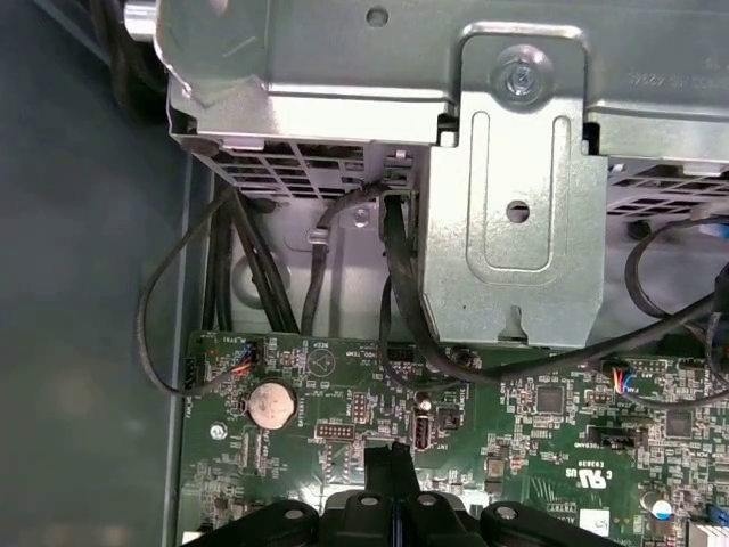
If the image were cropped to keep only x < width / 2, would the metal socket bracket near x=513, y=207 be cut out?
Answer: Yes.
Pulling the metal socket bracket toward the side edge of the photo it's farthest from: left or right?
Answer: Left.
